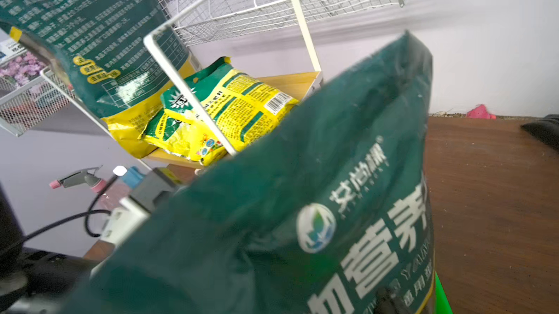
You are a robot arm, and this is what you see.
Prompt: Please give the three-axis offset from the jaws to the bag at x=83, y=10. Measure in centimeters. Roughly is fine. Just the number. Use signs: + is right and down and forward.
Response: (-26, -12, +26)

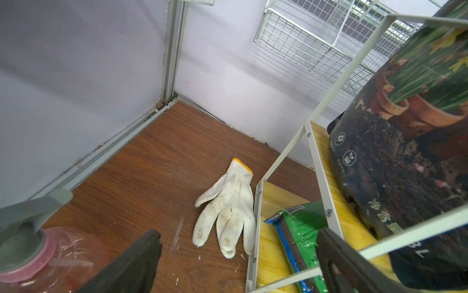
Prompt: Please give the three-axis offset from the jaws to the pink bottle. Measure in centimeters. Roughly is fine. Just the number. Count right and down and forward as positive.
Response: (-17, +8, +3)

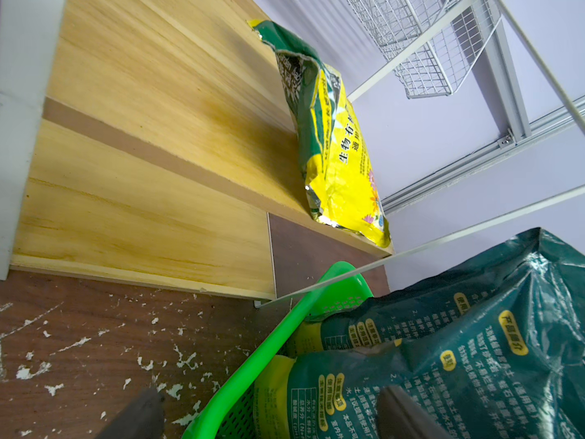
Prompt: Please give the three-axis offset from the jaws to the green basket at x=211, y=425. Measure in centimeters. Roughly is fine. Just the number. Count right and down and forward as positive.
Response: (-4, +12, +6)

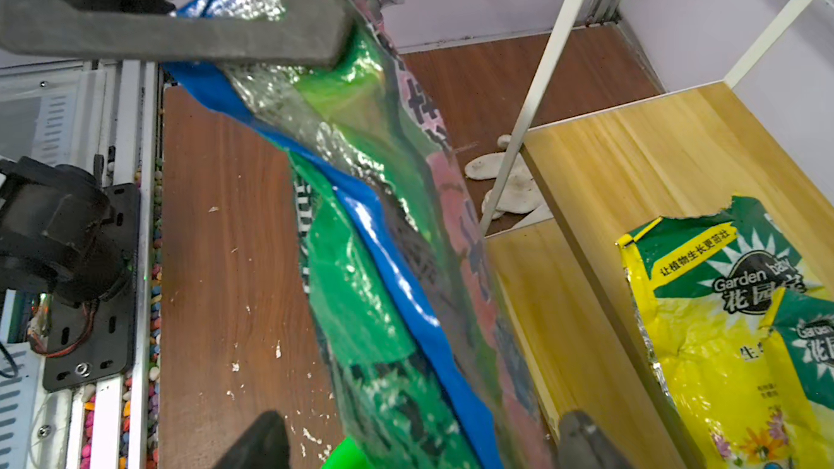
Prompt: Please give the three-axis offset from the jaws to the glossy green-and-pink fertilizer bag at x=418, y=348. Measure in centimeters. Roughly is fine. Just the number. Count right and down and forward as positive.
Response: (+0, -2, +1)

